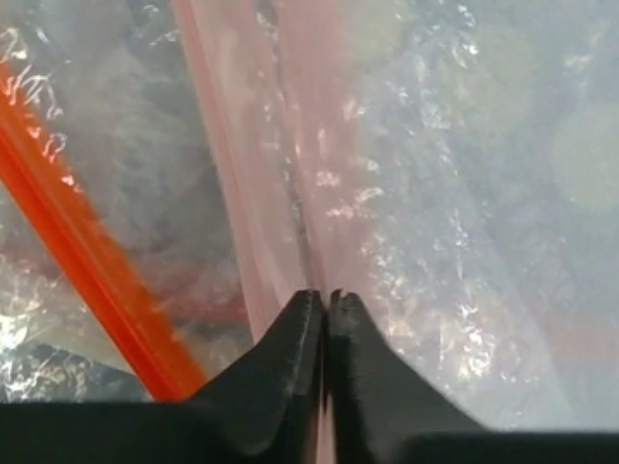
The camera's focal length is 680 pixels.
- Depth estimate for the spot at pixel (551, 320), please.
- I'd estimate 18.2 centimetres.
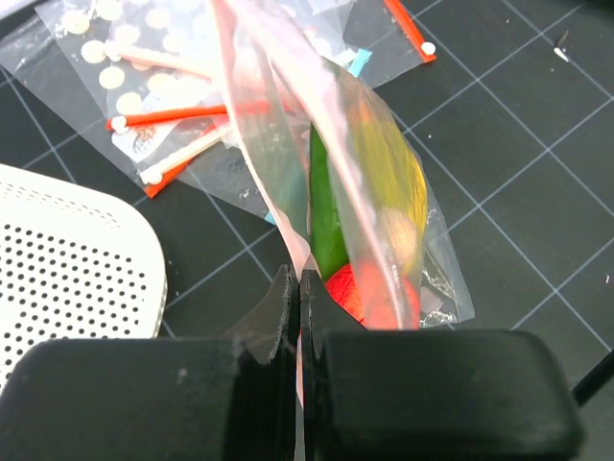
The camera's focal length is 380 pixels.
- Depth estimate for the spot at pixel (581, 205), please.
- I'd estimate 38.1 centimetres.
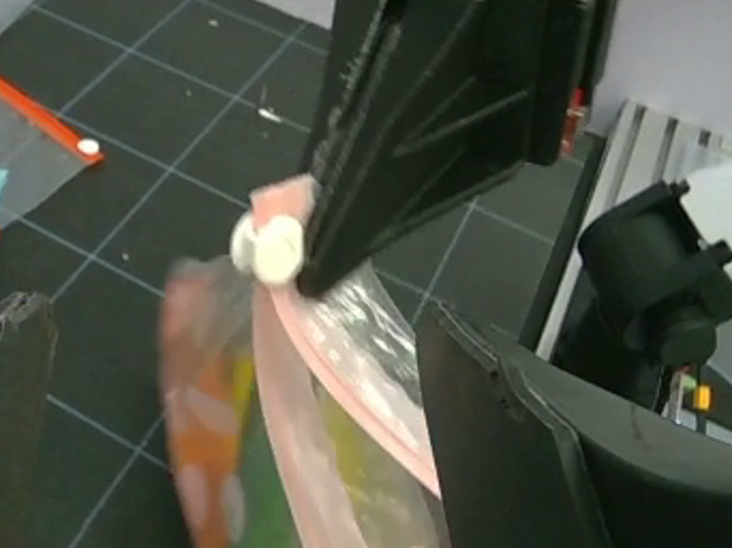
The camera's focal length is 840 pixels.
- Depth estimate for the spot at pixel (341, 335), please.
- I'd estimate 20.0 centimetres.
